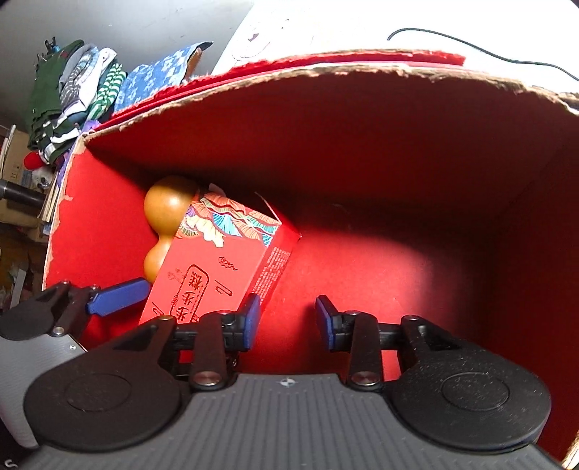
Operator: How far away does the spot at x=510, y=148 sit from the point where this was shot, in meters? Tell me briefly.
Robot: The distance between the lens and the spot at x=510, y=148 is 0.073 meters.
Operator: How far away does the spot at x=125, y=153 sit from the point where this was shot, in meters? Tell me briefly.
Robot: The distance between the lens and the spot at x=125, y=153 is 0.172 meters.
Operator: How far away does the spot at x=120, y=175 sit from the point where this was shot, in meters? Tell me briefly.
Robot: The distance between the lens and the spot at x=120, y=175 is 0.191 meters.
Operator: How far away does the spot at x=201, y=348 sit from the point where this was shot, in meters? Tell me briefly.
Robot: The distance between the lens and the spot at x=201, y=348 is 0.070 meters.
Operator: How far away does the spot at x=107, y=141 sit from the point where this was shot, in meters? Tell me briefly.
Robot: The distance between the lens and the spot at x=107, y=141 is 0.149 meters.
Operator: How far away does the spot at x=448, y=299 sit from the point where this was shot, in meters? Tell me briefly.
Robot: The distance between the lens and the spot at x=448, y=299 is 0.148 meters.
